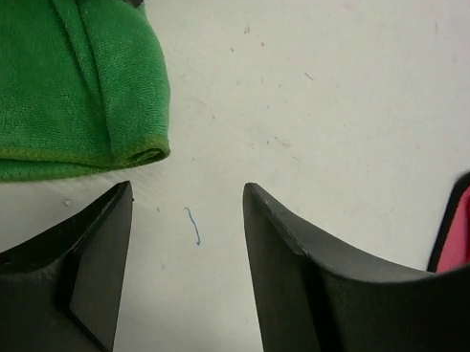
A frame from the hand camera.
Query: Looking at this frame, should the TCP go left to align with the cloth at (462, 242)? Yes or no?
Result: No
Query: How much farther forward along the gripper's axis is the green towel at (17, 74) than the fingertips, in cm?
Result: 4.8 centimeters.
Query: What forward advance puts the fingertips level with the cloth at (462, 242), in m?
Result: Looks like 0.084 meters.
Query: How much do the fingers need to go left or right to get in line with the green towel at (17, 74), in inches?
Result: Just about 2.9 inches left.
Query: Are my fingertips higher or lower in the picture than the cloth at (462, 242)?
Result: The fingertips are higher in the picture.
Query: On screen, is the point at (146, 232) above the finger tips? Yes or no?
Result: No.
